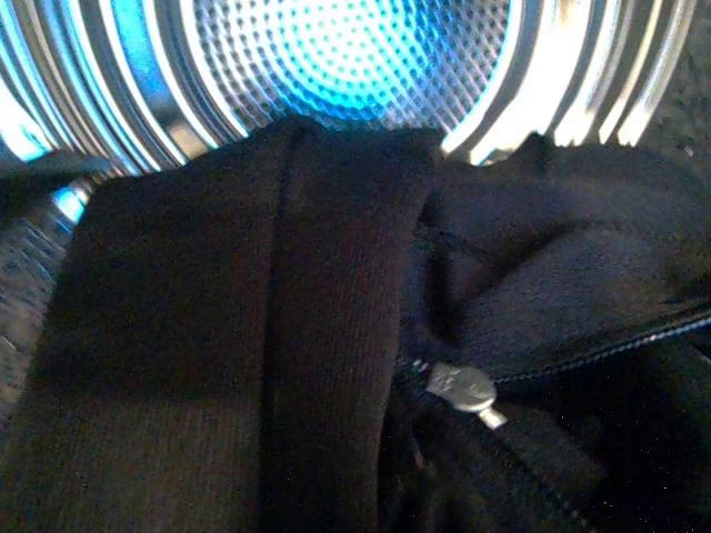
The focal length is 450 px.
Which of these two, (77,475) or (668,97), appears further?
(668,97)

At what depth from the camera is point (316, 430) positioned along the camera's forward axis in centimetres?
6.4

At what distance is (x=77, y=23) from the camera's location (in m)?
0.386

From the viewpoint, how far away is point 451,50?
0.477m

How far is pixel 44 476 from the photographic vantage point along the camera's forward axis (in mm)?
63

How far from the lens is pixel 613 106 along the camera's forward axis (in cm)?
49.3

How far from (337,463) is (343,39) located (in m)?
0.476

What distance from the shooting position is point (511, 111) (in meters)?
0.504

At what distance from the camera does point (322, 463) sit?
6.3cm

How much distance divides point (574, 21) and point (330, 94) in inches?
10.55

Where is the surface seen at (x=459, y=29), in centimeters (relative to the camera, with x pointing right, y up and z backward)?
(10.4, 24.7, -47.2)

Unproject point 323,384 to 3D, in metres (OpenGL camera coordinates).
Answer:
(-0.005, -0.017, -0.066)

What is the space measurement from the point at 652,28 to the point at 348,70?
0.312 metres

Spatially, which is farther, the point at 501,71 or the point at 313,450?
the point at 501,71

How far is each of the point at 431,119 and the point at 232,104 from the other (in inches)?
8.25

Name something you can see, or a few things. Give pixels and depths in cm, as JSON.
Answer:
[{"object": "drum", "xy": [368, 67], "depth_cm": 47.2}]

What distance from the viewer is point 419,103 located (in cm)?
48.6
